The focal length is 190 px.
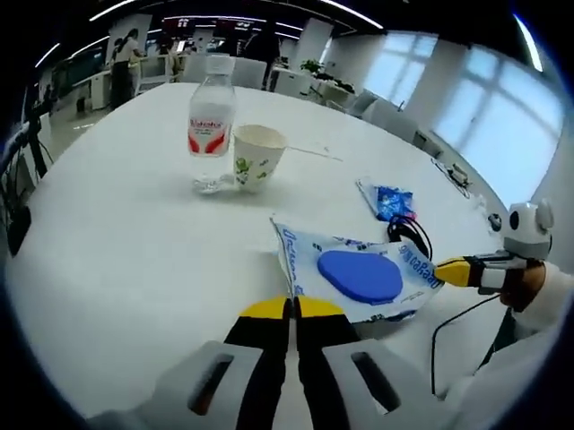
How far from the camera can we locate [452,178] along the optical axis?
3.222 ft

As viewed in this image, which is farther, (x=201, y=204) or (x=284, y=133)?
(x=284, y=133)

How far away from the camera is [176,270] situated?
0.162 metres

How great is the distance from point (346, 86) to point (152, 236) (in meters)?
3.680

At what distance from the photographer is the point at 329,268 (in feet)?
0.567

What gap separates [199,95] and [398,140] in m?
1.165

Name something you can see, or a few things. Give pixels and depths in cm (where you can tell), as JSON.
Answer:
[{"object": "paper cup", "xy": [256, 157], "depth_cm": 22.2}, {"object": "white table", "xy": [117, 242]}, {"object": "water bottle", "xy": [211, 134]}]

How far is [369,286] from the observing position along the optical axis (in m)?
0.164

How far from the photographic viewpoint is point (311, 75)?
2767mm

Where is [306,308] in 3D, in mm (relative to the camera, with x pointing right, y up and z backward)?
(7, -51, -92)

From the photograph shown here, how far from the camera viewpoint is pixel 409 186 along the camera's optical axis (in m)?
0.492

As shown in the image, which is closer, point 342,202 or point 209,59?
point 209,59

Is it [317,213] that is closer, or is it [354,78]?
[317,213]

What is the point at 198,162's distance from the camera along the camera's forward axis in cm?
20.7

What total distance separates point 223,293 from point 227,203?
0.122 meters

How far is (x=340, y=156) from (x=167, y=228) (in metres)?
0.417

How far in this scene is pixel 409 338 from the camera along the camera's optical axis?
17.3 cm

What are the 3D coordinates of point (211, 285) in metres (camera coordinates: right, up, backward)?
(-0.081, -0.072, -0.166)
